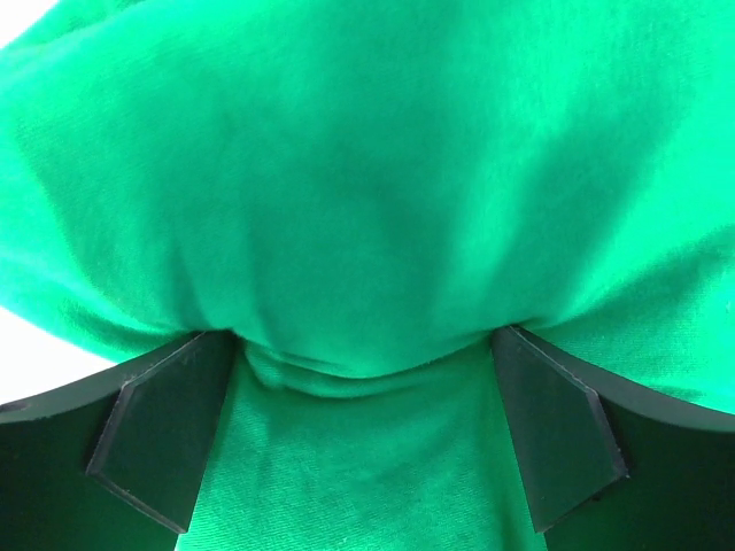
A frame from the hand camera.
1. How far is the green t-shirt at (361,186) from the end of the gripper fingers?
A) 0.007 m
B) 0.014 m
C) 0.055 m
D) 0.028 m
C
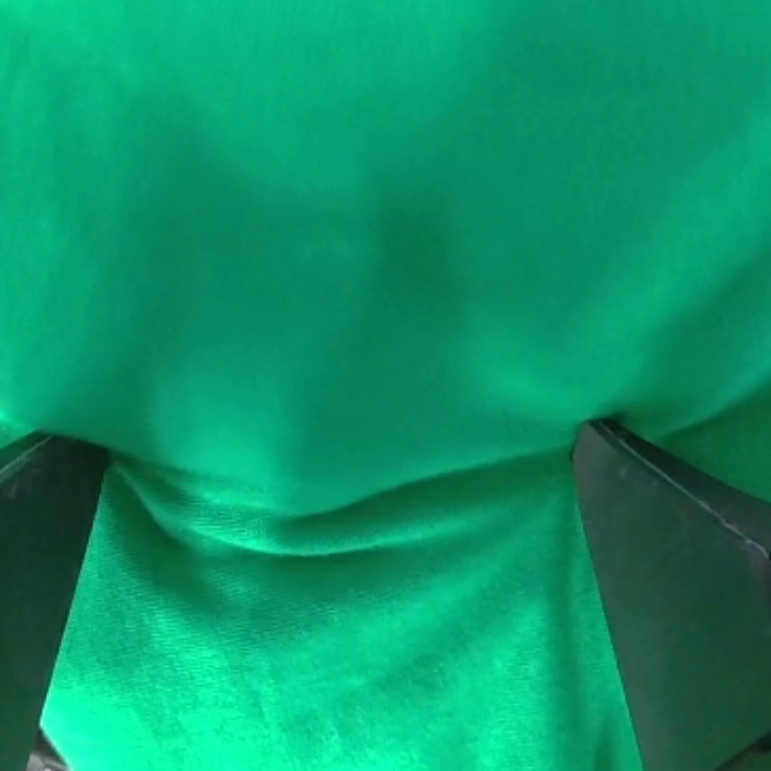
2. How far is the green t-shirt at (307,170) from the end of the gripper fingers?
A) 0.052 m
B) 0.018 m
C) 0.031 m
A
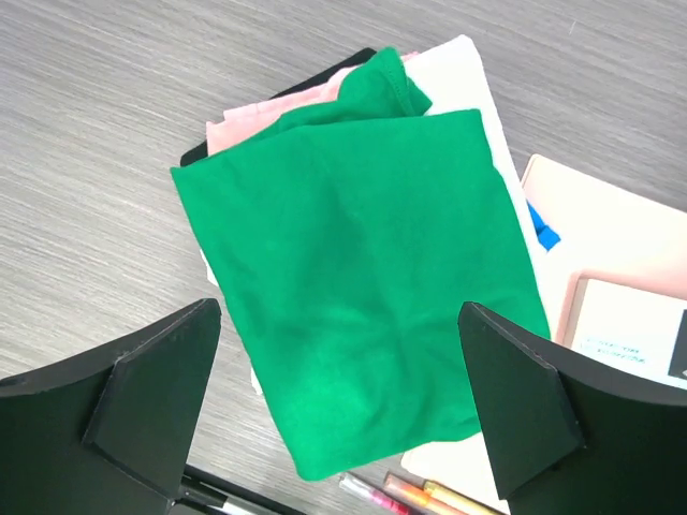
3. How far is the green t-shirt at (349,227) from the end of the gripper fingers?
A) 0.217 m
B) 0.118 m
B
